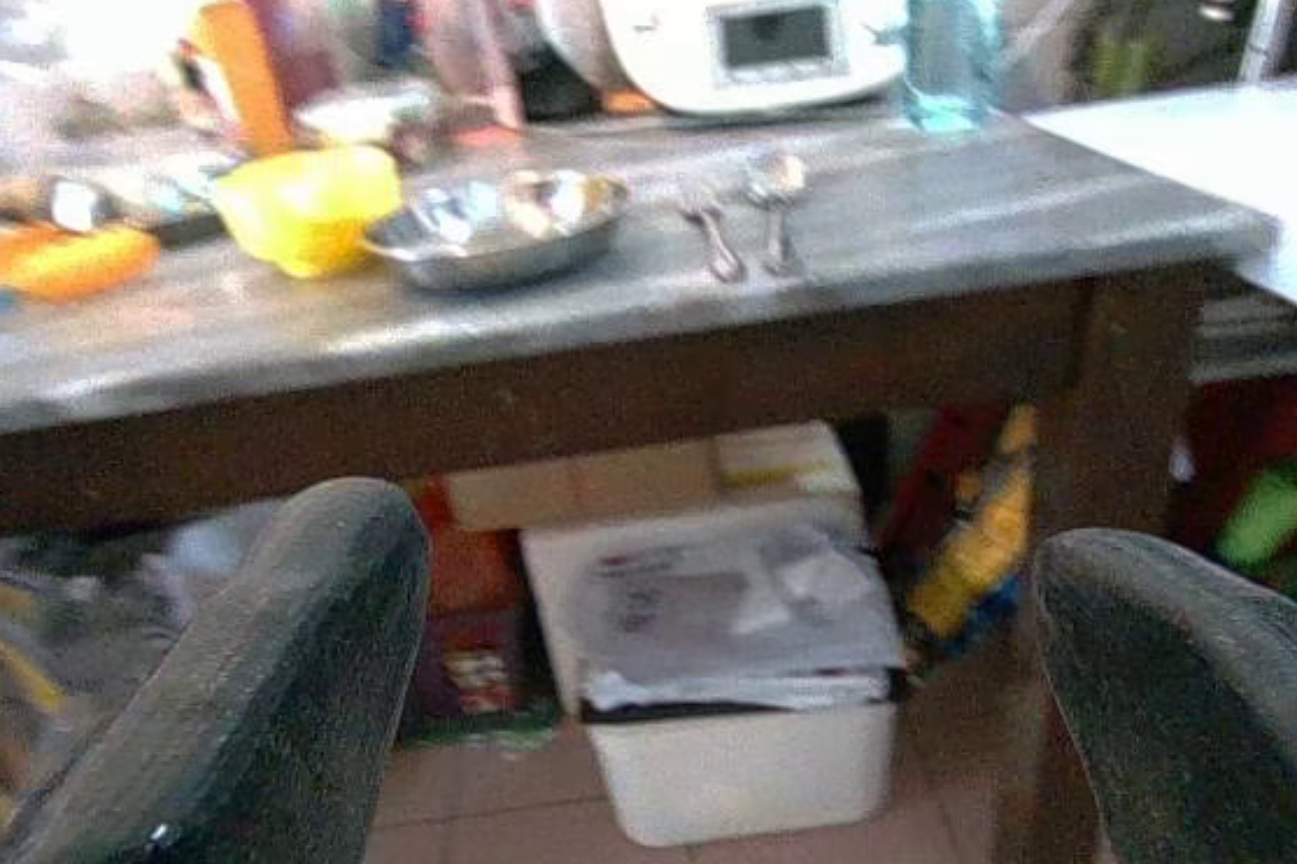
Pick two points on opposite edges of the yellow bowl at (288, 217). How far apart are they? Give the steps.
True size ≈ 10.0 cm
Edges: (229, 229), (398, 195)
Apparent size = √((398 - 229)² + (229 - 195)²) = 172 px
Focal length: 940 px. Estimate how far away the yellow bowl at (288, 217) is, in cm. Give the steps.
Depth = focal length · true size / apparent size = 940 · 10.0 / 172 = 54.7 cm
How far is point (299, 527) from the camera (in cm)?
8.4
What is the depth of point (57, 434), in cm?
48.6
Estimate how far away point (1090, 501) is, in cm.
57.1
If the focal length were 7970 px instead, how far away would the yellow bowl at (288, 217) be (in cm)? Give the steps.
Depth = focal length · true size / apparent size = 7970 · 10.0 / 172 = 463.4 cm
